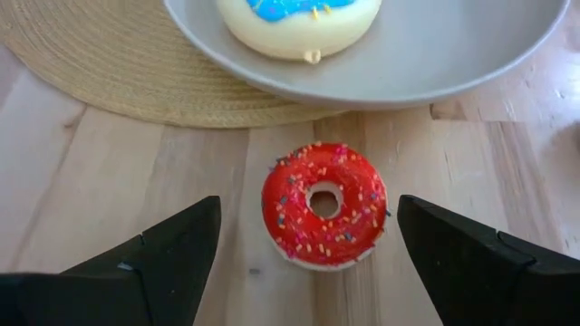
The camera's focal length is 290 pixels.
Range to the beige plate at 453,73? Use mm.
133
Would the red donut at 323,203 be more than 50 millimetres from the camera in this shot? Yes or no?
Yes.
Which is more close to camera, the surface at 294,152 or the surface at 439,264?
surface at 439,264
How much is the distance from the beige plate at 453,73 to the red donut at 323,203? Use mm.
84
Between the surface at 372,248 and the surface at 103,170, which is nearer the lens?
surface at 372,248
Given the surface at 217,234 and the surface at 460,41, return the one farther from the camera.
surface at 460,41
